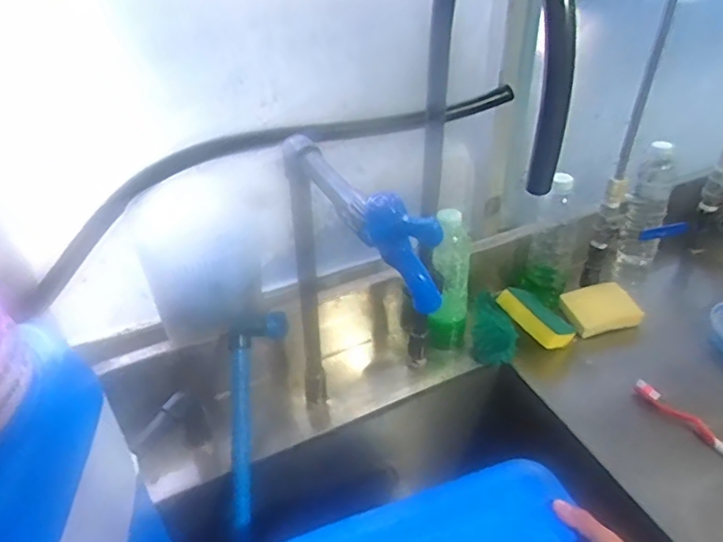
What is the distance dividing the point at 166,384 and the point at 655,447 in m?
0.583

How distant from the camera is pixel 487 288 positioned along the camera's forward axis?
0.913m

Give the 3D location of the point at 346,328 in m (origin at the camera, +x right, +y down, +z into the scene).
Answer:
(-0.023, 0.090, 0.922)

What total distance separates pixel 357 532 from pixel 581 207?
0.766 metres

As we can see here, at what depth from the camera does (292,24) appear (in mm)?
693

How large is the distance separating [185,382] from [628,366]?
579 millimetres

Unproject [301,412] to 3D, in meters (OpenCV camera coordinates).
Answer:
(-0.079, 0.189, 0.792)

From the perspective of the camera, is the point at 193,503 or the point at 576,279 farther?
the point at 576,279

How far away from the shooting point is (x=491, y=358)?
2.545 feet

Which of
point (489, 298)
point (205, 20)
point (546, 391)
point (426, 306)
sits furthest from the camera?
point (489, 298)

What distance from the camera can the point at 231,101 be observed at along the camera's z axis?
0.714 metres

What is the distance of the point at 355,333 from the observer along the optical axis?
931 mm

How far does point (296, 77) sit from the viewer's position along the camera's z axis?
727 mm

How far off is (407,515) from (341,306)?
1.418 feet

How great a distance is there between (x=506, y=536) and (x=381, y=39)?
22.87 inches

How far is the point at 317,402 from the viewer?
742 millimetres

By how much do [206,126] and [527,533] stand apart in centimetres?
56.8

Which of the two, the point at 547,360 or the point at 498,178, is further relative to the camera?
the point at 498,178

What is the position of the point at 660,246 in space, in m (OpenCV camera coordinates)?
(0.502, -0.041, 0.955)

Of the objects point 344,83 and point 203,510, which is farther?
point 344,83

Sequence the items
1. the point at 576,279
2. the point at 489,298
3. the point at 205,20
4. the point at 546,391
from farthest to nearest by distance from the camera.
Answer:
the point at 576,279 → the point at 489,298 → the point at 546,391 → the point at 205,20

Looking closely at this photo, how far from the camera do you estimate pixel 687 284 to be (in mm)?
971

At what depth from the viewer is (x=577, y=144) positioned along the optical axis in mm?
999
